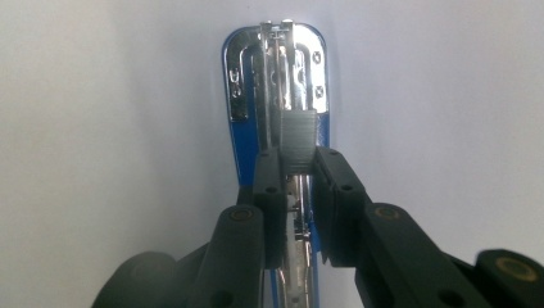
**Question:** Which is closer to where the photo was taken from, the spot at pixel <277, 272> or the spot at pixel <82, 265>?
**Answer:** The spot at pixel <277, 272> is the nearer one.

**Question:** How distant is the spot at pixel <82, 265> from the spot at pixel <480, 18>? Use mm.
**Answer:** Looks like 280 mm.

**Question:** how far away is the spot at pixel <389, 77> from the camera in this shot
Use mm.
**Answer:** Approximately 161 mm.

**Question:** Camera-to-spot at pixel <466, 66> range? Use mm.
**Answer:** Looks like 162 mm.

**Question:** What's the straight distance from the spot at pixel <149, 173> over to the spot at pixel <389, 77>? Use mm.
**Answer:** About 152 mm, straight-line.

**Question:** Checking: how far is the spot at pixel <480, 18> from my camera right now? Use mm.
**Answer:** Maybe 157 mm.

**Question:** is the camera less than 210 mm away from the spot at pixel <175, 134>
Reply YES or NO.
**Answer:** YES

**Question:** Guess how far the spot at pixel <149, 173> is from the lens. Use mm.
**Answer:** Approximately 167 mm.

